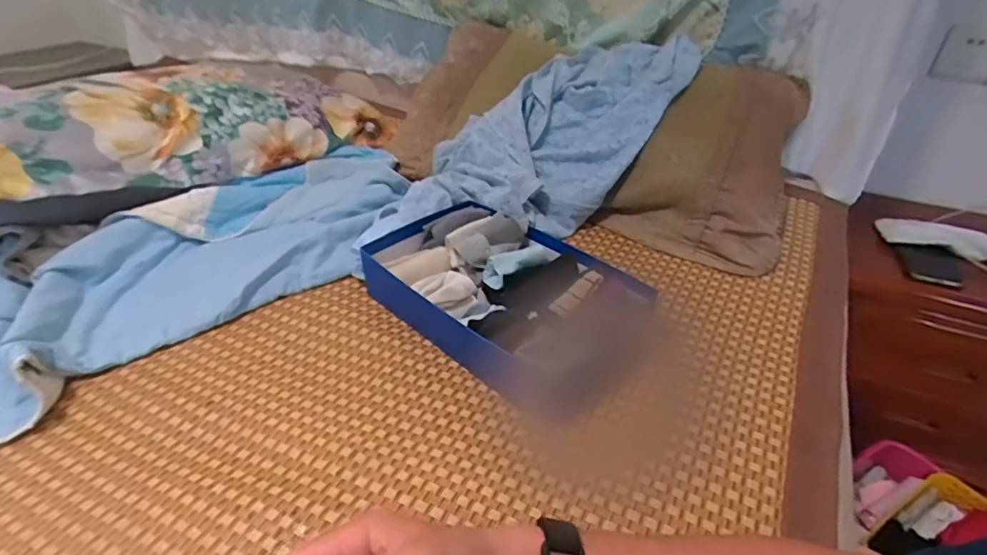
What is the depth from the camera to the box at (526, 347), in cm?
61.7
